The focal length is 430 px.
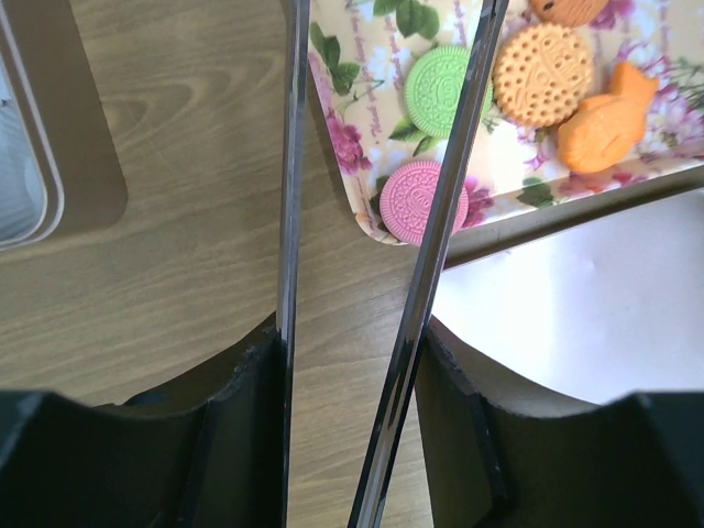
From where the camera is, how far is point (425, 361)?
118 millimetres

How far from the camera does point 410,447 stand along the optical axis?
0.267m

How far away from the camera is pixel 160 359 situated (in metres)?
0.255

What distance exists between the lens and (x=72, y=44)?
0.697ft

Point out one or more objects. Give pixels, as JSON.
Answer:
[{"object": "pink cookie", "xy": [422, 200]}]

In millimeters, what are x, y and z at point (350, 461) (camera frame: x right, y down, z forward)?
(-3, 122, 269)

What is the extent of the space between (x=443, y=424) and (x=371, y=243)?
154 mm

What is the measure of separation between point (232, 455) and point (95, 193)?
7.11 inches

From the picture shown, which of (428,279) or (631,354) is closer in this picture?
(428,279)

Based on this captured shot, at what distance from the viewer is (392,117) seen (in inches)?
8.85

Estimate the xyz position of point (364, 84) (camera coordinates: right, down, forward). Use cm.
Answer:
(0.5, -9.5, 22.2)

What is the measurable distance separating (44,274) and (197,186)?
10.5 cm

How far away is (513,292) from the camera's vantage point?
0.245 metres

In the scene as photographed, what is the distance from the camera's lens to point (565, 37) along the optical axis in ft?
0.676

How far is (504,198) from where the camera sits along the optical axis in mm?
230

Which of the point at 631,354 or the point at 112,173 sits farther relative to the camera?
the point at 631,354

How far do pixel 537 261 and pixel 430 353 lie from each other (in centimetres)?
15.8

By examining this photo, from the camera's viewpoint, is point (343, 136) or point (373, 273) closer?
point (343, 136)
